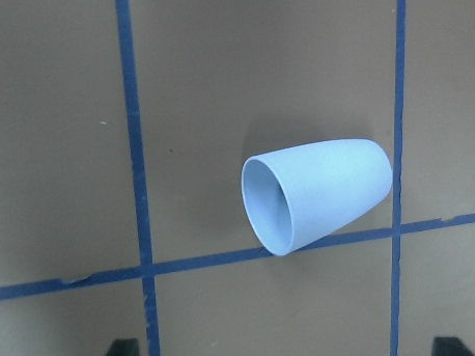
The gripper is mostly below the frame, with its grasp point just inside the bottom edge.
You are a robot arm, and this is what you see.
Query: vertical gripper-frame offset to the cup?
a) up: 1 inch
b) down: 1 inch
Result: a
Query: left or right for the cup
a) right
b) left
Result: a
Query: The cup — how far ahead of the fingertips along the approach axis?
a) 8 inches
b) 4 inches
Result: a
